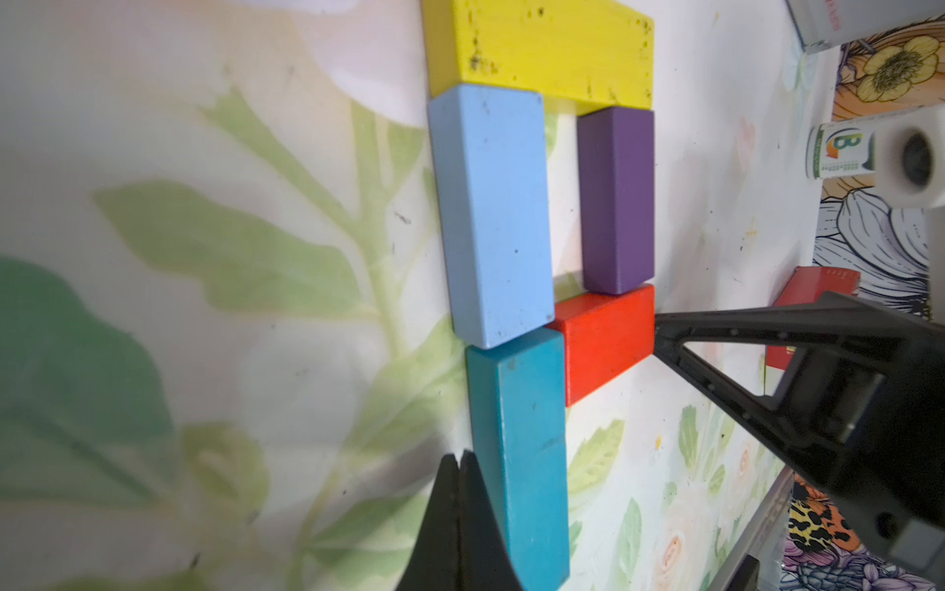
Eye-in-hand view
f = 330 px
Which is further into the scene, the teal block at (522, 461) or the red block at (603, 343)?
The red block

How wide does the purple block at (615, 200) measure? Round it.
About 3cm

So how far away from us is the yellow block at (542, 50) in this picture? Round it.
About 9cm

Need depth of the purple block at (615, 200) from the camera. Round it.
About 12cm

From where this photo was taken, how far away is the light blue block at (493, 214)? Round it.
About 9cm

